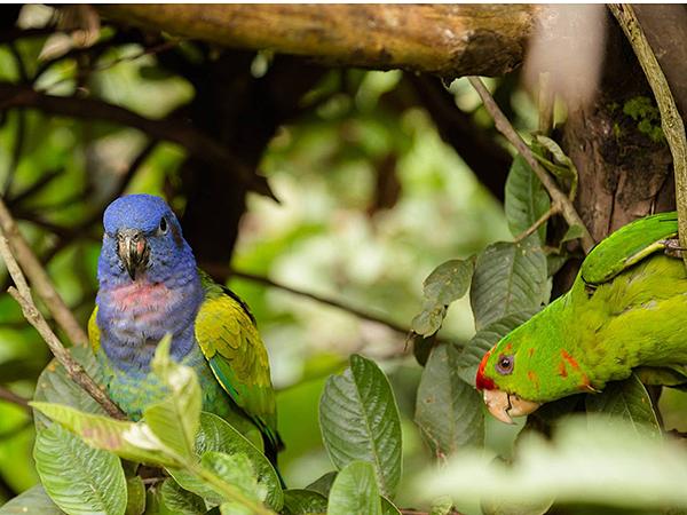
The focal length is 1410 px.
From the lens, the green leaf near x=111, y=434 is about 73.8 centimetres away.
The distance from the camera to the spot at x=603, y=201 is 103.3 centimetres.
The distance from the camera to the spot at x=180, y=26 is 94.3 centimetres.
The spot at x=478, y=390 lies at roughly 102.0 centimetres from the camera.
